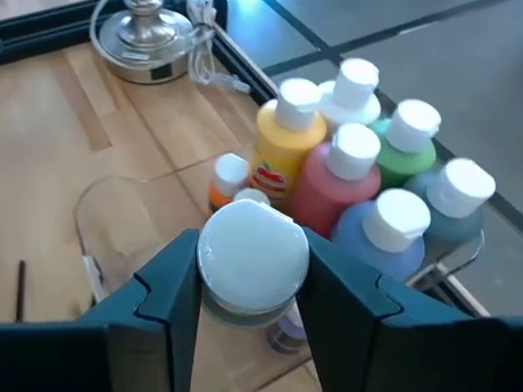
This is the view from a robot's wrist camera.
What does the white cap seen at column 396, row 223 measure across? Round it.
That'd be about 3 centimeters.
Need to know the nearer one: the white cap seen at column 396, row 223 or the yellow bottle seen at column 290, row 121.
Looks like the white cap.
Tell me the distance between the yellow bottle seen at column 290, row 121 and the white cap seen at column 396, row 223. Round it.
I get 10 centimeters.
